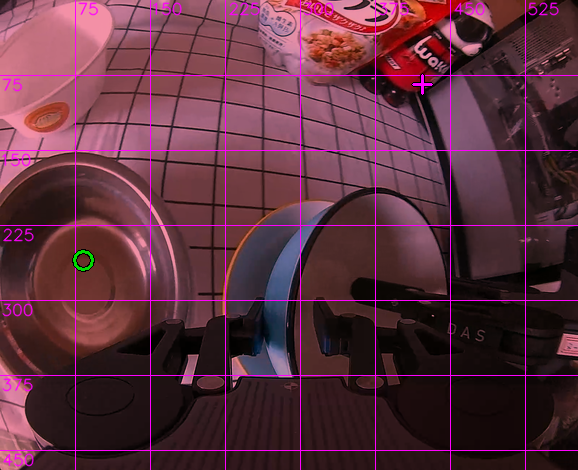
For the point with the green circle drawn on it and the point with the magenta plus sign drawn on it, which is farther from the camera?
The point with the magenta plus sign drawn on it.
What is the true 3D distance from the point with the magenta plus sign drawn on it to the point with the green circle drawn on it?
46.2 centimeters.
